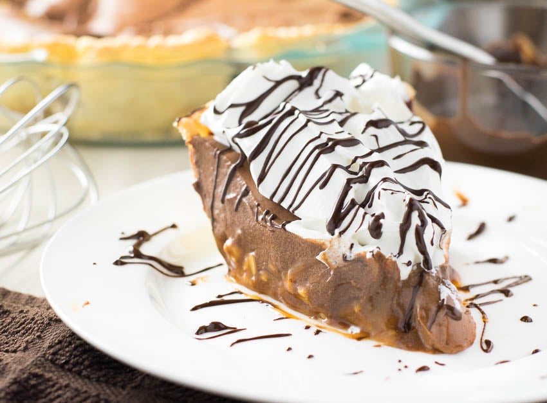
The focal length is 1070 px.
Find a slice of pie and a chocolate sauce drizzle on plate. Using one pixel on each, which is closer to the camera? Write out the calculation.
Slice of pie: pixel (331, 200), depth ≈ 30.5 cm
Chocolate sauce drizzle on plate: pixel (150, 258), depth ≈ 33.7 cm
Compare the depths: 30.5 < 33.7
Closer to the camera: slice of pie
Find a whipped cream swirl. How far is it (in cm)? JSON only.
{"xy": [340, 159], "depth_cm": 31.4}
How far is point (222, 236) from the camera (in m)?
0.34
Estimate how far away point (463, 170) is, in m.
0.39
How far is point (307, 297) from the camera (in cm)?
31.1
